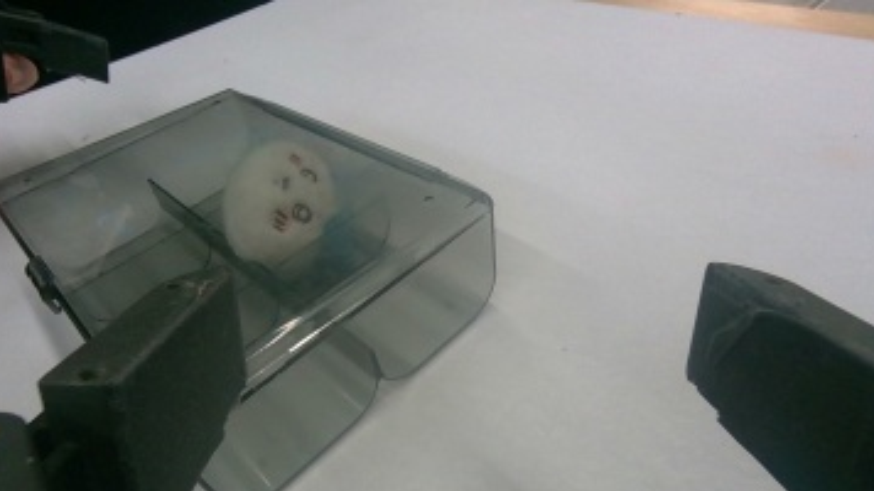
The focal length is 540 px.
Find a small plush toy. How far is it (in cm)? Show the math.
Location: (278, 192)
Edges: (228, 182), (324, 225)
Apparent span = √((324 − 228)² + (225 − 182)²) = 105 px
Real span ≈ 4.2 cm
Depth = focal length × real span ÷ apparent span = 540 × 4.2 ÷ 105 = 21.6 cm
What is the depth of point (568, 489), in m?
0.15
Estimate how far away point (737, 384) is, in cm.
8.2
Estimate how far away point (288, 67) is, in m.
0.43
